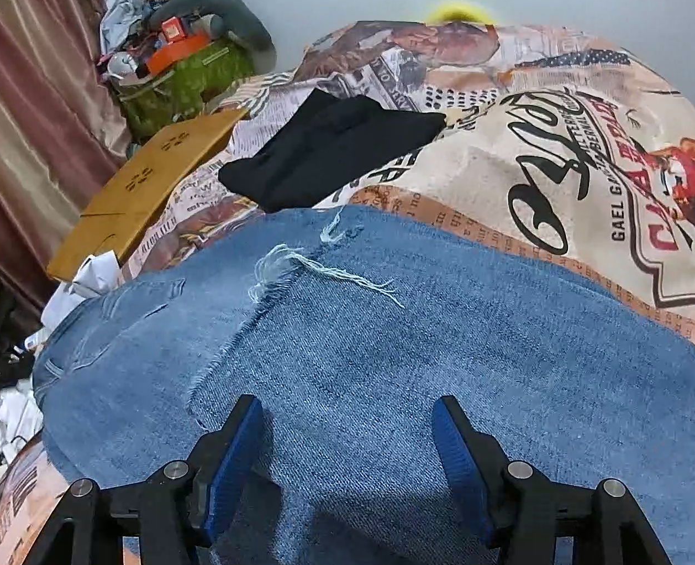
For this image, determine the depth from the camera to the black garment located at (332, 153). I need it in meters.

0.438 meters

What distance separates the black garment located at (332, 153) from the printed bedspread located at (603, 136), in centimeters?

33.1 centimeters

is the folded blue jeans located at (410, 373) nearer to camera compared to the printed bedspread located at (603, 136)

yes

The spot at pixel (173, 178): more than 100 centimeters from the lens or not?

no

